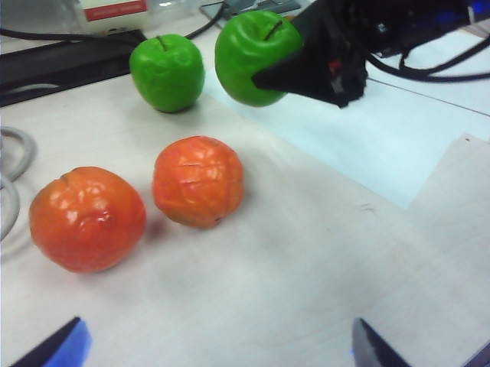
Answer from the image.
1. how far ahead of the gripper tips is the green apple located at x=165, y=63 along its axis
Close to 30.2 cm.
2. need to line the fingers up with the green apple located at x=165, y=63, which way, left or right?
Left, judging by the image.
